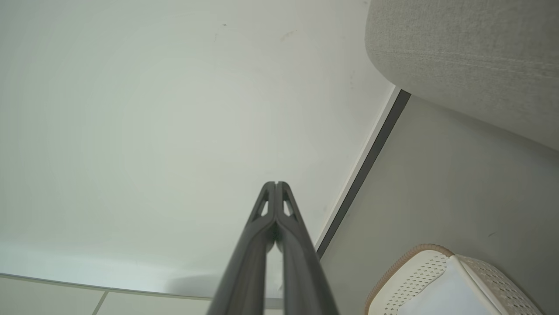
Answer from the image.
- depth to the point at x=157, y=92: 0.614m
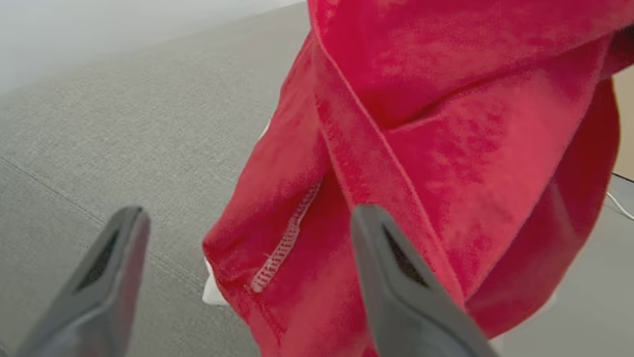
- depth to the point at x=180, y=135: 0.475m
